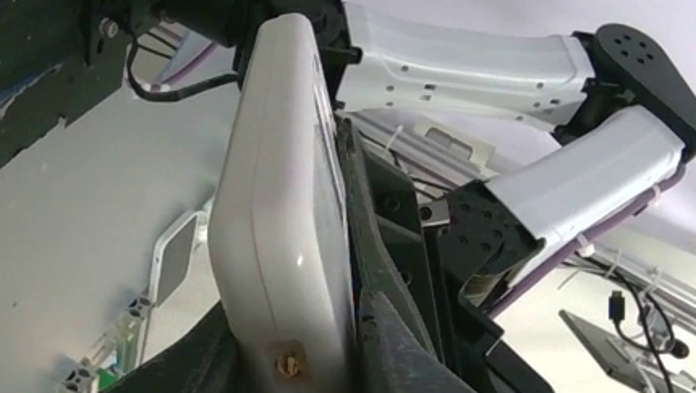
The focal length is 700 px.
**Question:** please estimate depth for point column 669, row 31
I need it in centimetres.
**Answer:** ~70.9 cm

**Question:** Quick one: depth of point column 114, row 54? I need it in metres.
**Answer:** ~0.501 m

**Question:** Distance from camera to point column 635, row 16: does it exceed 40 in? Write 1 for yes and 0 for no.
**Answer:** 0

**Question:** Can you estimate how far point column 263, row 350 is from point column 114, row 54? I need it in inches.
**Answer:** ~17.3 in

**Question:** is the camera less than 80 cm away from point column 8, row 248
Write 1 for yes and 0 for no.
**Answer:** 1

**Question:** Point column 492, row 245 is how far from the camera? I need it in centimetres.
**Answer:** ~38.8 cm

